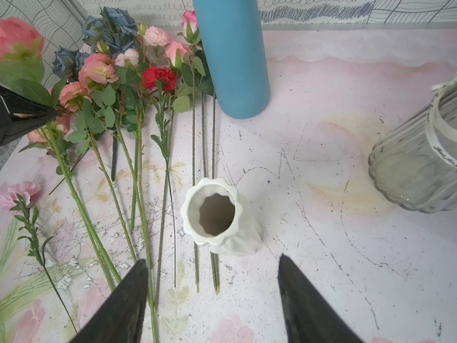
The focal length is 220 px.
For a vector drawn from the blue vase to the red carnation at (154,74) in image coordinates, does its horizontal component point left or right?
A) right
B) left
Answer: B) left
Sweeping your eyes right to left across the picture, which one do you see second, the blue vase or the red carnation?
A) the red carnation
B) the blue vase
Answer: A) the red carnation
